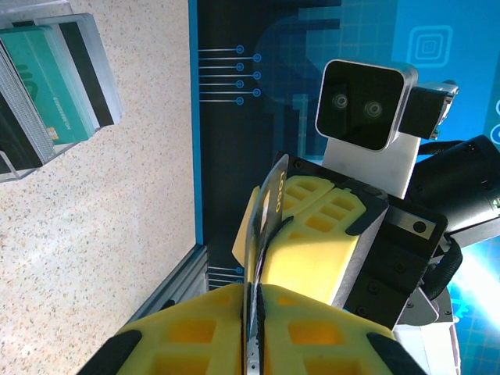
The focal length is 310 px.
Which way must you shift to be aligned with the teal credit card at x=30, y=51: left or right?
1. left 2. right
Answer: 1
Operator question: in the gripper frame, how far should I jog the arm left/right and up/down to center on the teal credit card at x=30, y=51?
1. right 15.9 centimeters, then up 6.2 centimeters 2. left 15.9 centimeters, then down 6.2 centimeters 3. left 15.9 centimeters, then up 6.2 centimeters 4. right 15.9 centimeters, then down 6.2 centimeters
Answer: 3
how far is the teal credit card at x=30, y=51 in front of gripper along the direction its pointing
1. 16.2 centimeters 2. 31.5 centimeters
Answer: 1
